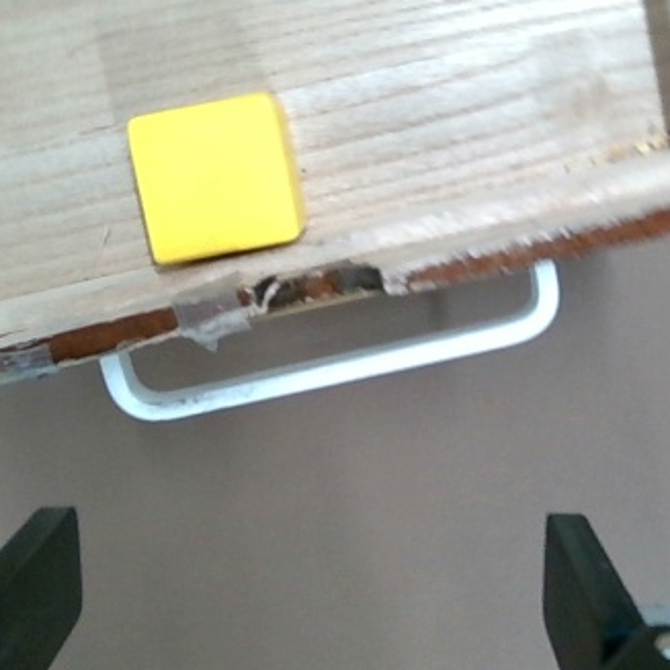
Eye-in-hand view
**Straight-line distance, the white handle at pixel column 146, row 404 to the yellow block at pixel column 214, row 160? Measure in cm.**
9.4 cm

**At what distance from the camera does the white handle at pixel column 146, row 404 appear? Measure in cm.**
28.6 cm

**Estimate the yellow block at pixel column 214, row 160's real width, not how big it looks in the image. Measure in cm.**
5.1 cm

